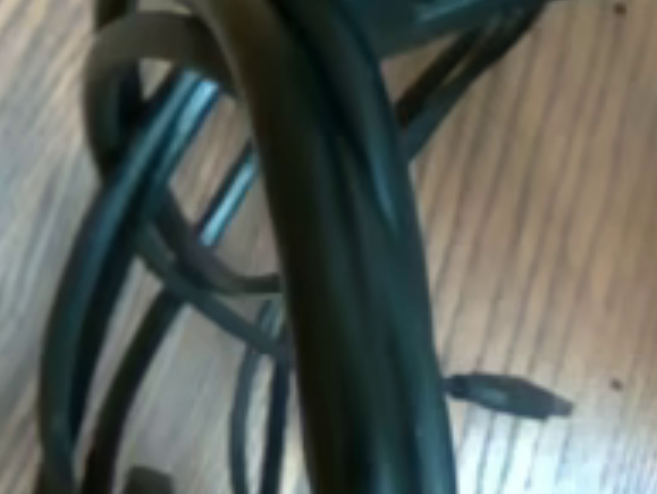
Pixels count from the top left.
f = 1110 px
Relative to the camera, the spot at pixel x=342, y=359 sits at a depth of 70 mm.
From the viewpoint of this photo, the spot at pixel x=539, y=243 is 354 mm away.
The z-distance from the camera to the spot at pixel x=481, y=117 is 351 mm.
Along the camera's viewing axis, the spot at pixel x=573, y=219 is 359 mm out.
The nearer to the camera, of the spot at pixel x=260, y=83 and the spot at pixel x=525, y=274, is the spot at pixel x=260, y=83.
